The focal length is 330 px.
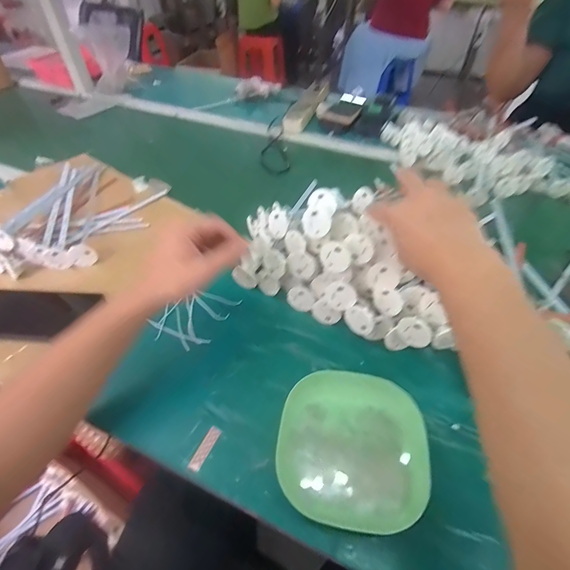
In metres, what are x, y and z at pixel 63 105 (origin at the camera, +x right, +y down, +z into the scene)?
(-0.688, -0.557, 1.037)

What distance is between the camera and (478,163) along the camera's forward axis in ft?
2.322

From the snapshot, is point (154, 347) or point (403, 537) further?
point (154, 347)

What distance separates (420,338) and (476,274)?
0.439 ft

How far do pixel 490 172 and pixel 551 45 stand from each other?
22.99 inches

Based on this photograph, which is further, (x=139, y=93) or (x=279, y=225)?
(x=139, y=93)

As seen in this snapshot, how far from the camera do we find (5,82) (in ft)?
3.877

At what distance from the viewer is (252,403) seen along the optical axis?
383 millimetres

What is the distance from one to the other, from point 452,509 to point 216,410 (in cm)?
25.2

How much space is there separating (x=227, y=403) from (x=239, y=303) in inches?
5.76

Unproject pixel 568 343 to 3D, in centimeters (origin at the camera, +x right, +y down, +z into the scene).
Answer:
(30.6, 6.3, 36.0)

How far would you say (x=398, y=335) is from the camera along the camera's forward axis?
40.2cm

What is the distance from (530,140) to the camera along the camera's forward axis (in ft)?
2.540

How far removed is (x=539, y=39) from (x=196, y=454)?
4.291 ft

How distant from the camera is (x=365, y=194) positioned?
0.503 m

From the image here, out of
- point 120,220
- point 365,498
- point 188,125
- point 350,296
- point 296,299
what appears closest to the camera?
point 365,498

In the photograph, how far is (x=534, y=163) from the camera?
683 mm

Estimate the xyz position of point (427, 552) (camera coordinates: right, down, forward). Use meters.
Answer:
(0.128, 0.240, 0.299)

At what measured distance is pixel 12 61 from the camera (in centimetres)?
145.6

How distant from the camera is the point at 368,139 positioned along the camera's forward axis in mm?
849

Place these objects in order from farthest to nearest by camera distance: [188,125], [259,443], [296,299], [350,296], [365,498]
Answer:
1. [188,125]
2. [296,299]
3. [350,296]
4. [259,443]
5. [365,498]
